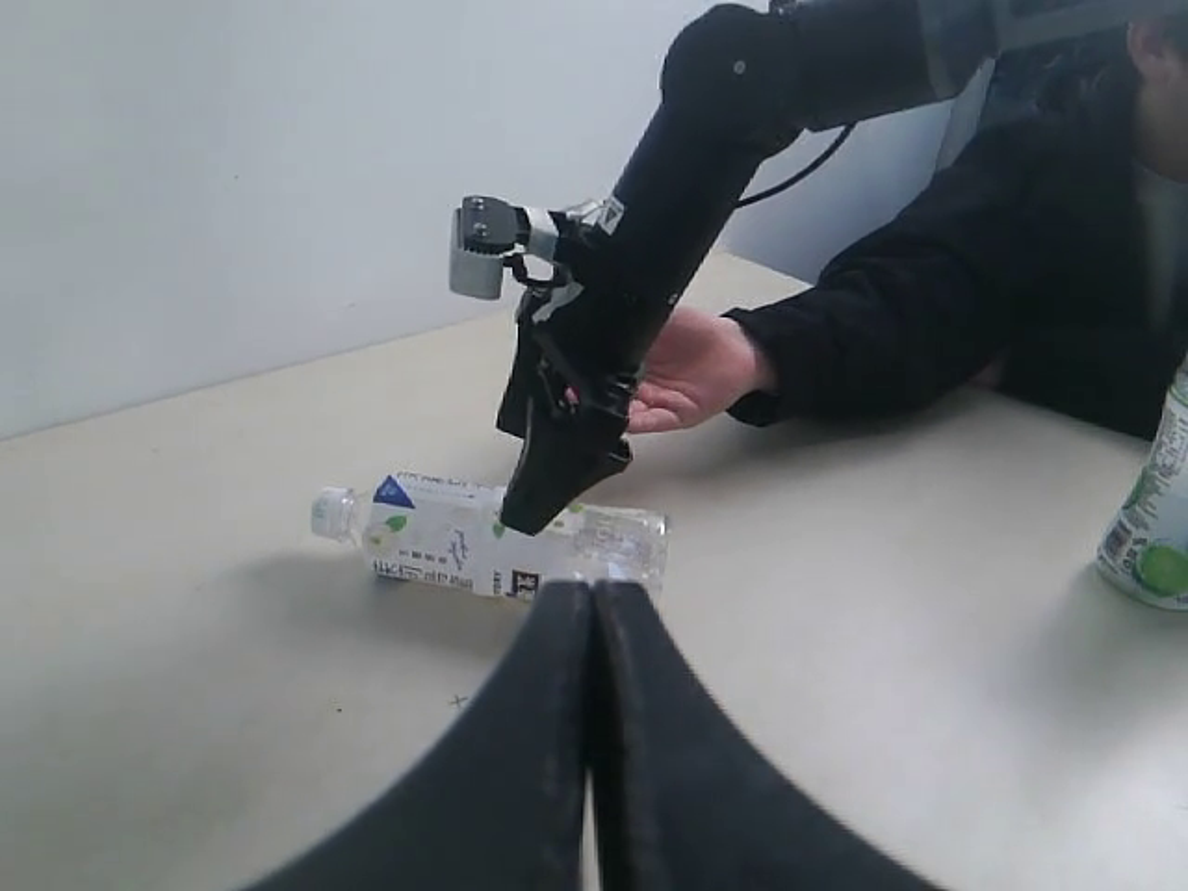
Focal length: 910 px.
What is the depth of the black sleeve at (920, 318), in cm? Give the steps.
Real size ≈ 15.4 cm
Edge pixels: (863, 237), (965, 381)
Apparent size = √((965 - 863)² + (381 - 237)²) = 176 px
Distance from the camera = focal length × real size / apparent size = 910 × 15.4 / 176 = 79.6 cm
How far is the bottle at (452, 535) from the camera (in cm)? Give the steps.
Real size ≈ 20.6 cm
Edge pixels: (311, 513), (663, 569)
Apparent size = √((663 - 311)² + (569 - 513)²) = 356 px
Distance from the camera = focal length × real size / apparent size = 910 × 20.6 / 356 = 52.7 cm
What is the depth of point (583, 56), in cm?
83.9
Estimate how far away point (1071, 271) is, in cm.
77.7
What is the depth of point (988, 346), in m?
0.792
